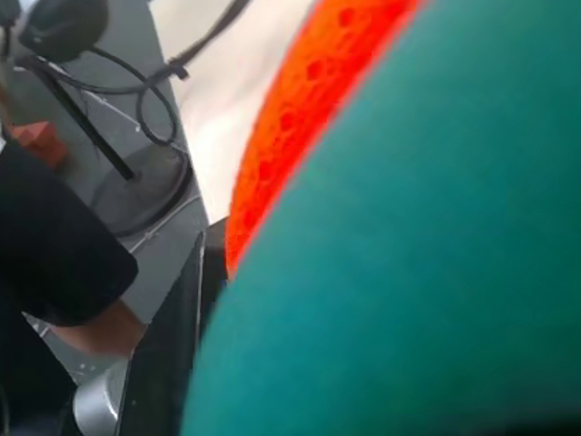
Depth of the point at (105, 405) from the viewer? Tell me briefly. Roughly 42.9 centimeters from the viewpoint.
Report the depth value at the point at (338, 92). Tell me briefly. I'd say 6.8 centimeters.
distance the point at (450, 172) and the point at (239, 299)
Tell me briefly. Around 2.5 centimeters, point to point.
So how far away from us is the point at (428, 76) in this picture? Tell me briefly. Maybe 5.1 centimeters.
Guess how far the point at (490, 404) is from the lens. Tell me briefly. The point at (490, 404) sits about 5.7 centimeters away.
